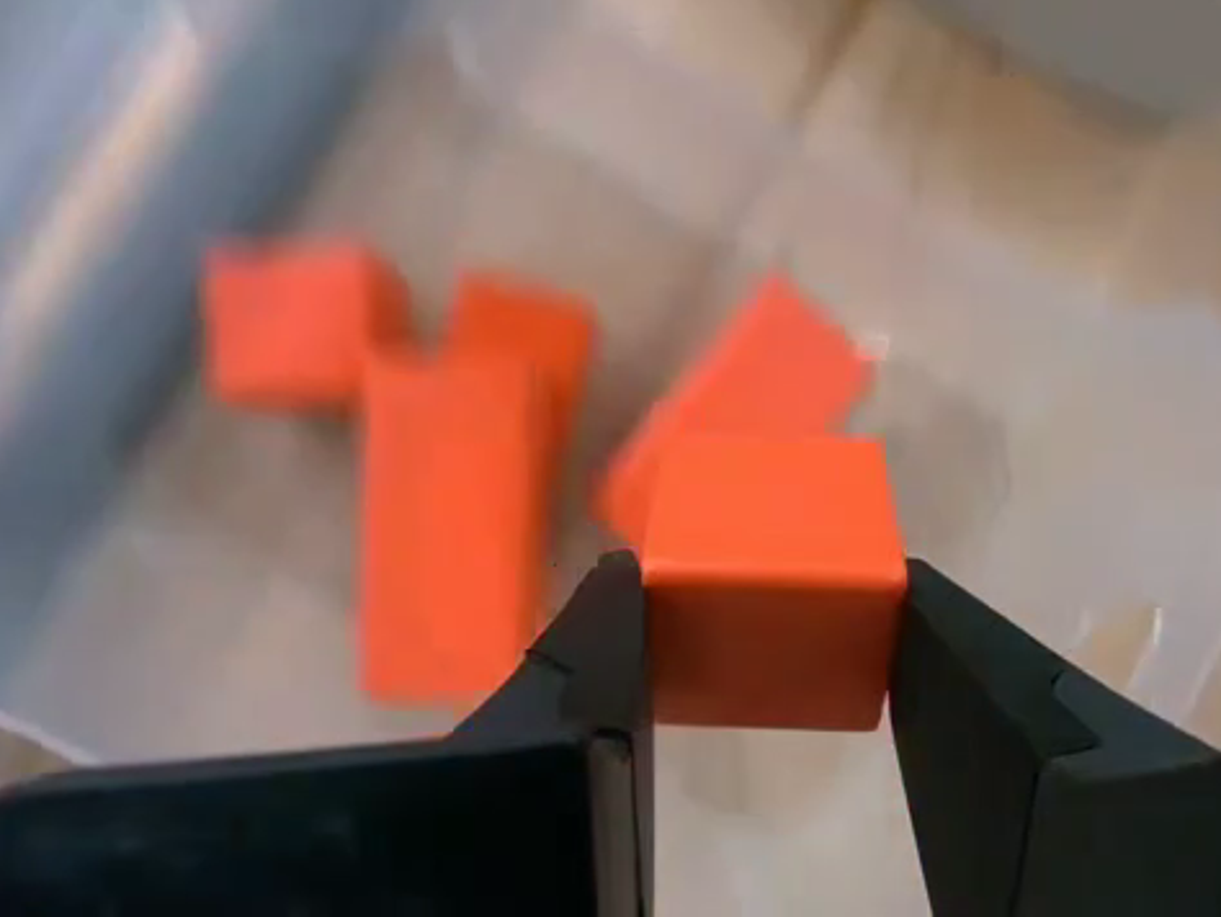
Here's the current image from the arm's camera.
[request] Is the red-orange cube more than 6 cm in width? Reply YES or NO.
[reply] NO
